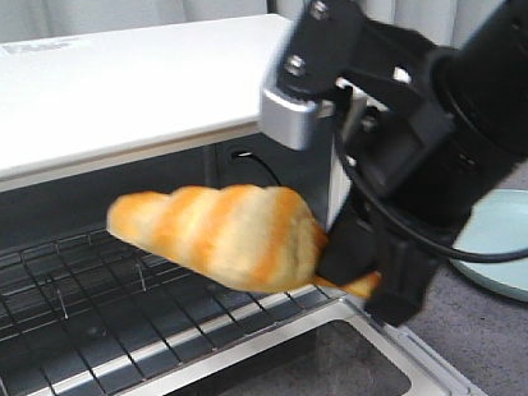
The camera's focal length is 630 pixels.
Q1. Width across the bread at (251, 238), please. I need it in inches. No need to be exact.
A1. 2

